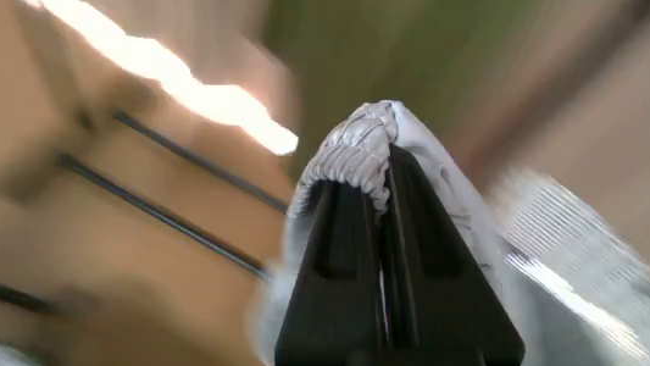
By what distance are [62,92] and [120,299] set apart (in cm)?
55.3

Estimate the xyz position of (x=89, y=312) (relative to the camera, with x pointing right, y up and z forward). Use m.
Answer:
(-0.433, -0.240, 0.753)

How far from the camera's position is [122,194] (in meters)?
0.878

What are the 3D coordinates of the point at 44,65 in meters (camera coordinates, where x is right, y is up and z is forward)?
(-0.706, 0.298, 1.017)

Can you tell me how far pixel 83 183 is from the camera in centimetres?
87.7

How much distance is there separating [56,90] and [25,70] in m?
0.100

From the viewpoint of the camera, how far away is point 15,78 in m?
0.982

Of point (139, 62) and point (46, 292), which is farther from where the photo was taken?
point (139, 62)

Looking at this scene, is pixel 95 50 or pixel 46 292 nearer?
pixel 46 292

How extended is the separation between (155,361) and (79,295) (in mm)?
192

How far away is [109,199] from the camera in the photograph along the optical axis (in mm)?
870

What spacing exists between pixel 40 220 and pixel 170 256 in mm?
267

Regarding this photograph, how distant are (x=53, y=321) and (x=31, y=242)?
17.0 cm

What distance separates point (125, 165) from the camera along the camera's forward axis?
0.919 metres

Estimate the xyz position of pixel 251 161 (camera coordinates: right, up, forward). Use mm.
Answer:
(-176, 53, 986)

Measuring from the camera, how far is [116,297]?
77.5 centimetres

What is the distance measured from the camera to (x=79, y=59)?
103.5 centimetres

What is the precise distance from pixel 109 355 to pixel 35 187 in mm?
393

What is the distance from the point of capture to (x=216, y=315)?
0.794 meters

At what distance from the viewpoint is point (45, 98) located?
97.2 cm
